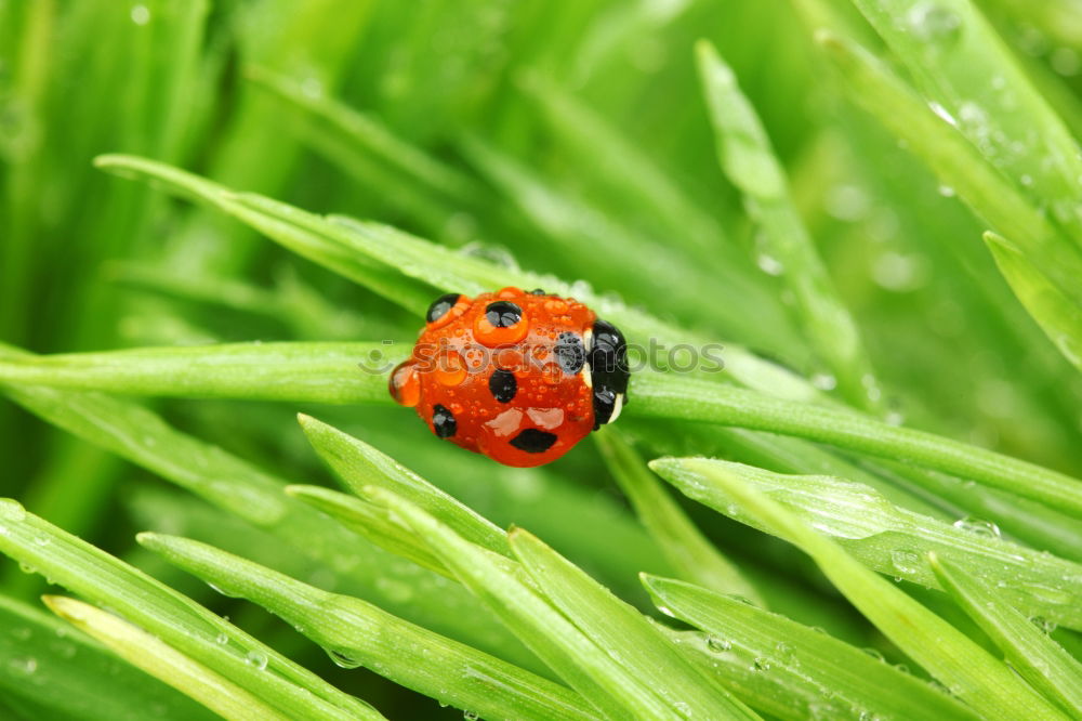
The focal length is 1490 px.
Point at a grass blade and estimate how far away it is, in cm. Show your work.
Pixel: (431, 269)
Opposite edges: (95, 160), (815, 393)
Span in the image = √((815 - 95)² + (393 - 160)²) = 757 px
Actual span ≈ 2.2 cm
Distance = focal length · actual span / span in the image = 1490 · 2.2 / 757 = 4.3 cm
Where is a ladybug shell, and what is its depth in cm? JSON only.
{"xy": [502, 375], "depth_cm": 4.5}
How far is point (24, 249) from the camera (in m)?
0.053
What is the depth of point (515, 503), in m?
0.054
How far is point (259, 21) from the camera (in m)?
0.053
